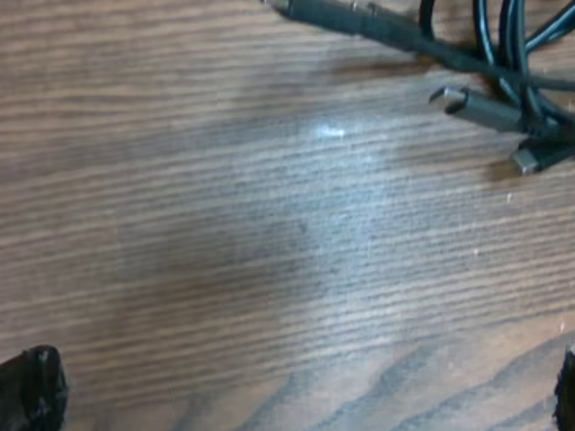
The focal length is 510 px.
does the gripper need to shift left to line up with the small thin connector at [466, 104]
Nope.
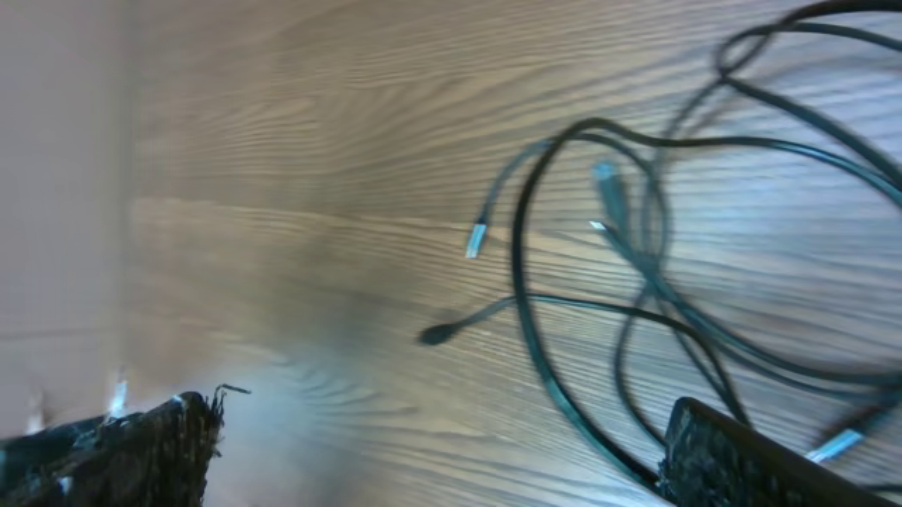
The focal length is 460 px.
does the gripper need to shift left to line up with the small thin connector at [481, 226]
Nope.
